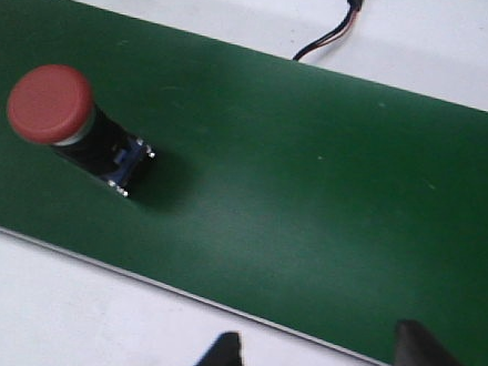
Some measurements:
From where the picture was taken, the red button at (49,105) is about 243 mm away.
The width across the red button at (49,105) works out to 38 mm.
